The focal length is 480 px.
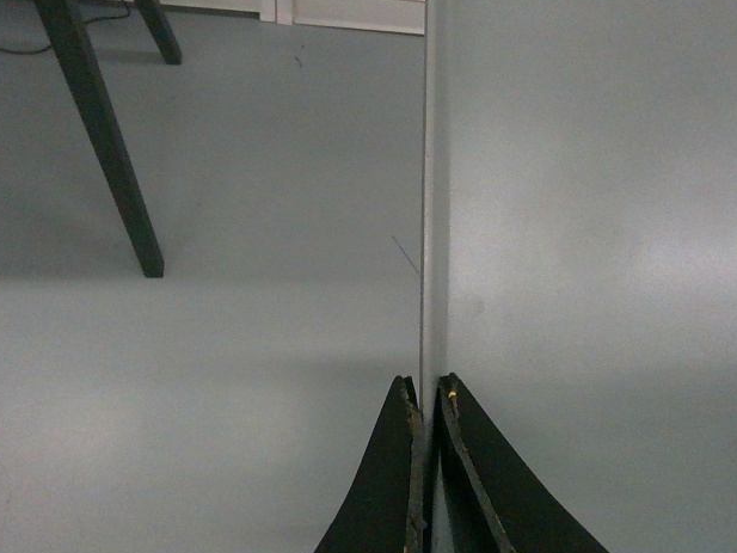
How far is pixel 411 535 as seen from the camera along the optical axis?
61 mm

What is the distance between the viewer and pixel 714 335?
4.69 inches

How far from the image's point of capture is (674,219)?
12.0 centimetres

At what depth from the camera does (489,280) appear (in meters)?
0.112

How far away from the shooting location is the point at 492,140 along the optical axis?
0.120 meters

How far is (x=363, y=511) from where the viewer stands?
65mm

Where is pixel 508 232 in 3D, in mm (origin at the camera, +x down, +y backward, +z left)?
(-10, -113, -33)

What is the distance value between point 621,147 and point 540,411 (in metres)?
0.070

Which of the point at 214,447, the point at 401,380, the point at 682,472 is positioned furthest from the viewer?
the point at 214,447

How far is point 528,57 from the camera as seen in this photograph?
0.130 m

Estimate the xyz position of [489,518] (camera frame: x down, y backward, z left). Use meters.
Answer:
(0.033, -0.066, -0.017)

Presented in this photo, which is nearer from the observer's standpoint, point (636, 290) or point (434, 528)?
point (434, 528)

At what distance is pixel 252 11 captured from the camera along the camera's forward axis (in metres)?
1.230

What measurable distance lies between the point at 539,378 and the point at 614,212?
4.4 cm

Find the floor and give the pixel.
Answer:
[201, 348]

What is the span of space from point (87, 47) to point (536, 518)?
758 millimetres

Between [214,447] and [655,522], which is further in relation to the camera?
[214,447]

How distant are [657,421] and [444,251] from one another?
6.4 centimetres
